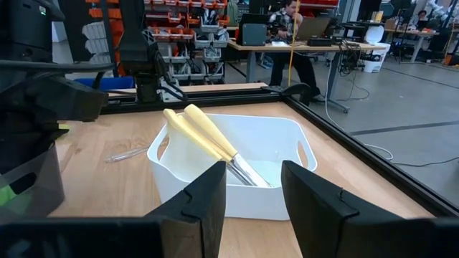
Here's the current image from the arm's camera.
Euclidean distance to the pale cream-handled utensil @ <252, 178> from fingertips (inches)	8.3
